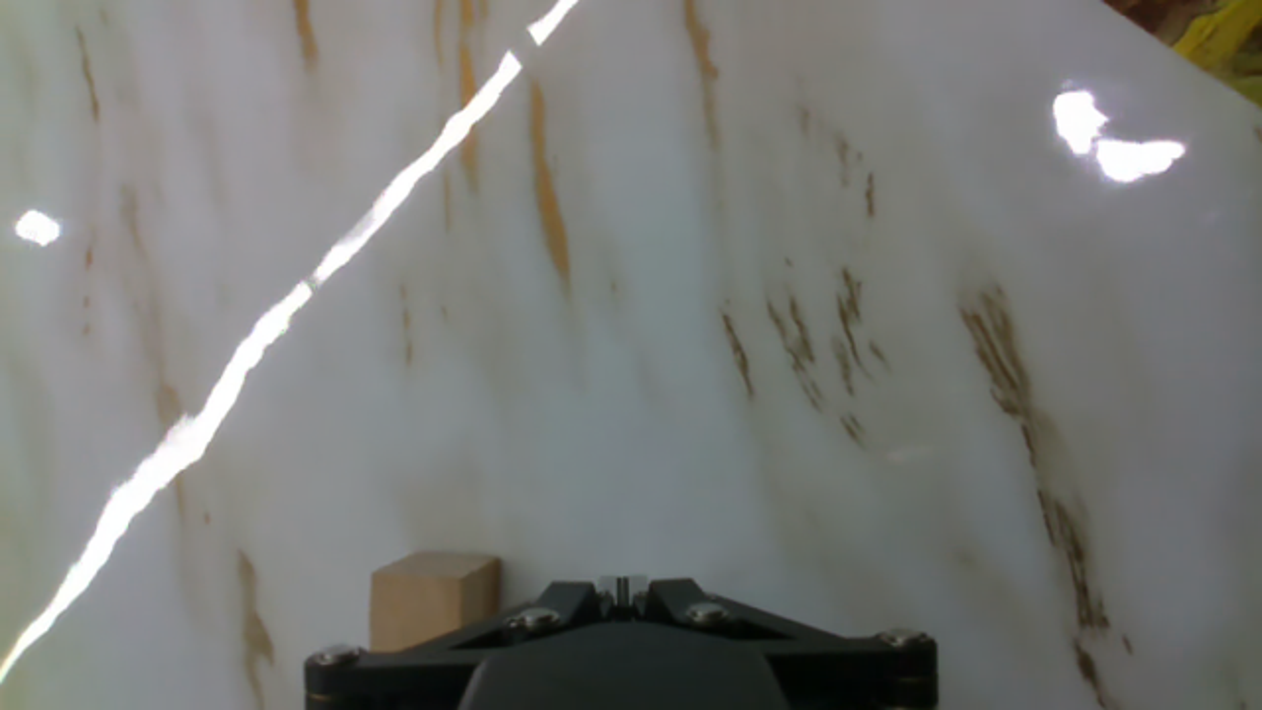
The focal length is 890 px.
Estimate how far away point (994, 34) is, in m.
0.27
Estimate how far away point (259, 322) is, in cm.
32.1
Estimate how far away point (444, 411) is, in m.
0.30
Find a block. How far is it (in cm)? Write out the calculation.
Location: (436, 590)
Opposite edges: (371, 602), (497, 602)
Apparent size = 497 - 371 = 126 px
Actual size ≈ 4.0 cm
Distance = focal length · actual size / apparent size = 890 · 4.0 / 126 = 28.3 cm
